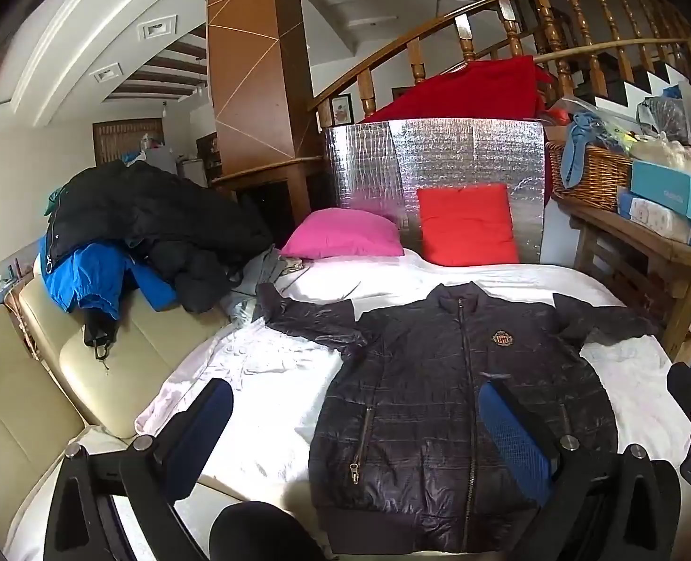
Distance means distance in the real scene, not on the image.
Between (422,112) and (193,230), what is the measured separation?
3.300 ft

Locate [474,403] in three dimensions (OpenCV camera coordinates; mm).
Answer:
(209, 198, 404)

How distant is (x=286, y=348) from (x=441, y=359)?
1.161 feet

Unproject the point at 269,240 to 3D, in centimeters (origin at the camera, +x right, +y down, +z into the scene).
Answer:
(-26.0, -13.9, 96.1)

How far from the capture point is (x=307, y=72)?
1.139 metres

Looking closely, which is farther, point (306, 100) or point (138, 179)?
point (306, 100)

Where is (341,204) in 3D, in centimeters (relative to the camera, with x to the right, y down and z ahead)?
(-1.7, -35.4, 130.4)

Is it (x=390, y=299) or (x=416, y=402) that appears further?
(x=390, y=299)

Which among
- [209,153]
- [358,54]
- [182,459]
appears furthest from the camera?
[209,153]

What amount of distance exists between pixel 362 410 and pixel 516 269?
2.527 feet

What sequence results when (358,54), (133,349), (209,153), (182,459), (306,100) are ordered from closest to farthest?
1. (182,459)
2. (133,349)
3. (306,100)
4. (358,54)
5. (209,153)

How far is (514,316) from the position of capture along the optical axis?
0.599 meters

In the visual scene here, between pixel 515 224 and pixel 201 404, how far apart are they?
53.66 inches

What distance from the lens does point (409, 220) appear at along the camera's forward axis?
4.160 ft

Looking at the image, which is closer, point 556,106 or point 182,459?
point 182,459

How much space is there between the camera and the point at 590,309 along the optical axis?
1.449 feet

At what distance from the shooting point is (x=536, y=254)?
115.4 centimetres

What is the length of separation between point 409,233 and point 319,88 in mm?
3869

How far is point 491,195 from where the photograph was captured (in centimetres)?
107.7

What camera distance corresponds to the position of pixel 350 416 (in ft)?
1.400

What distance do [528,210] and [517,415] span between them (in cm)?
131.7

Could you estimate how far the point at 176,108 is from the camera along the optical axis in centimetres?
362.6

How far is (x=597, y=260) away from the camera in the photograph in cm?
98.5
